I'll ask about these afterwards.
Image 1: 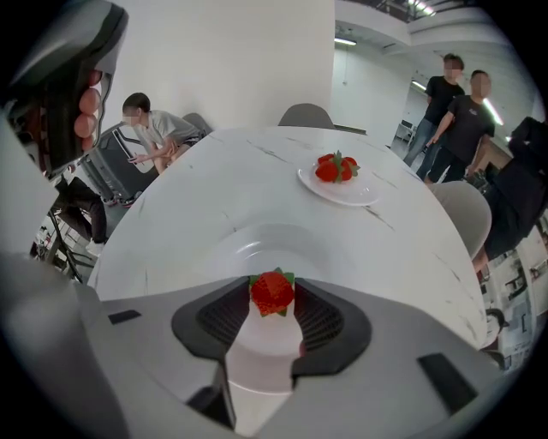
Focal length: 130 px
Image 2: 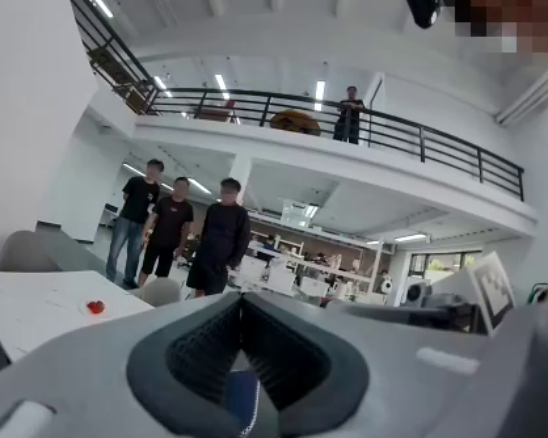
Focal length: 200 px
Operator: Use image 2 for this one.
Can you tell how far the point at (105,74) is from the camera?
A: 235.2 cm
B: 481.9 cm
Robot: A
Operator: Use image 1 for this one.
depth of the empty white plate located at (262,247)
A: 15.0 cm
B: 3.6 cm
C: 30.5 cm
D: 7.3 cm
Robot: A
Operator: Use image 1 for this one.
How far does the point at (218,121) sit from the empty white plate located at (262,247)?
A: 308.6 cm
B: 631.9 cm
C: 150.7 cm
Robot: C
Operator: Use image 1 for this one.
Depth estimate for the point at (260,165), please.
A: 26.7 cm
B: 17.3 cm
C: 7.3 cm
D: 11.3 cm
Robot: A
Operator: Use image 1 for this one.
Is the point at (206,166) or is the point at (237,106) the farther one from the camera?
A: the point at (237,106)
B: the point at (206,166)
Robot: A
